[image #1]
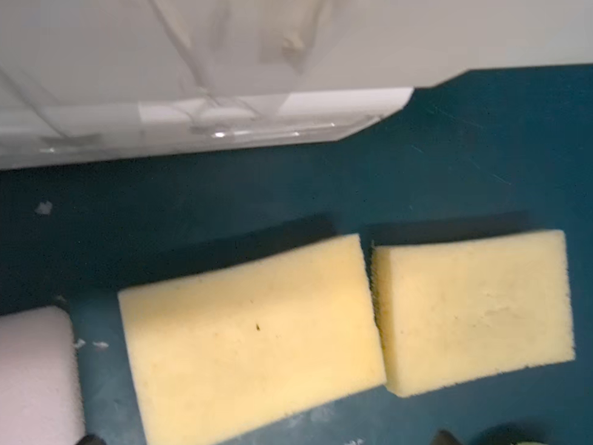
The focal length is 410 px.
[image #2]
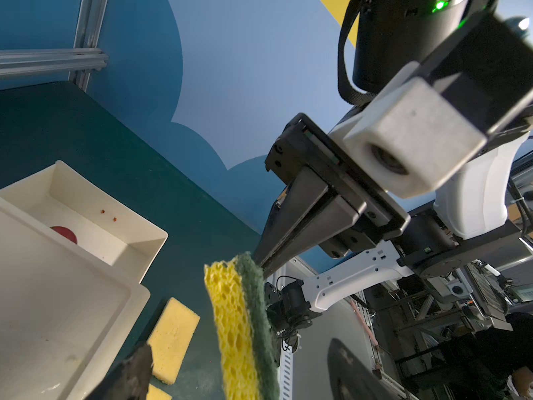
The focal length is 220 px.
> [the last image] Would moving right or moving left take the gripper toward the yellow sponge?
Left
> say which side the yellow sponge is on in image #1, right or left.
Right
